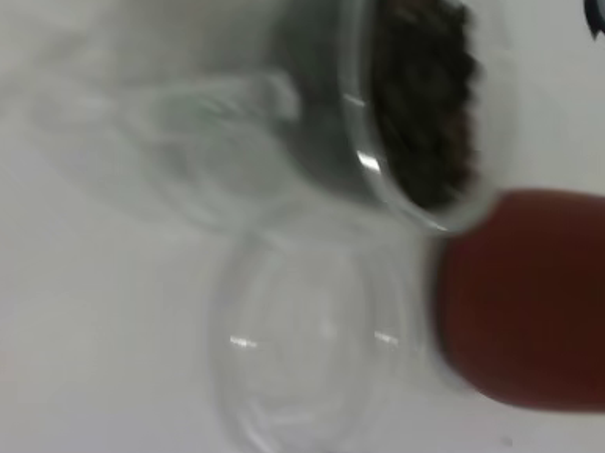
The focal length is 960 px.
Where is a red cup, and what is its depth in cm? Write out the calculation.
Location: (549, 293)
Endpoints: (536, 409), (570, 193)
Size in pixels = √((570 - 536)² + (409 - 193)²) = 219 px
Actual size ≈ 8.6 cm
Distance = focal length × actual size / size in pixels = 960 × 8.6 / 219 = 37.7 cm
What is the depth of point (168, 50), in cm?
28.2
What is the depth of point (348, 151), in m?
0.24
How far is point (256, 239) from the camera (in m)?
0.31
